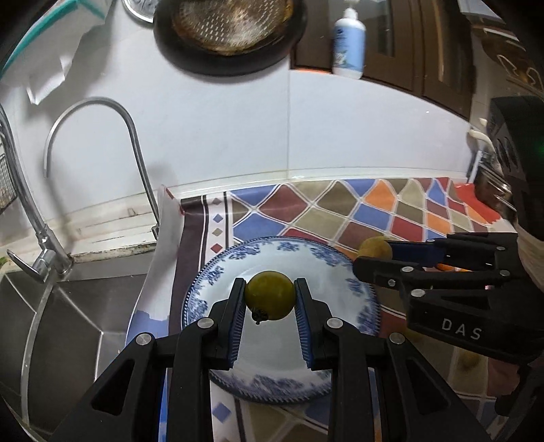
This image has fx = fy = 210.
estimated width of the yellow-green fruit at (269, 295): 2.8cm
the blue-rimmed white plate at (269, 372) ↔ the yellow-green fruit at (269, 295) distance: 11.1cm
